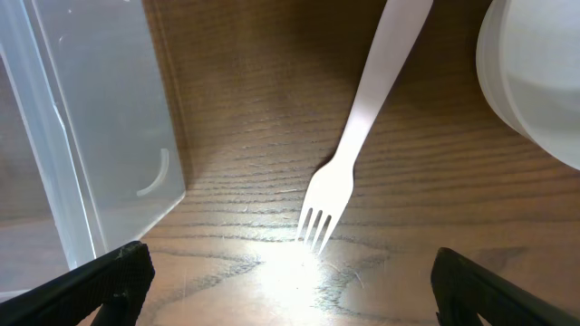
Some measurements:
| gripper-frame in-plane gripper move to the white utensil handle (millimeters; count right and up as positive) | 61, 78 |
| remaining fingertip advance to the white utensil handle (millimeters) | 98 |
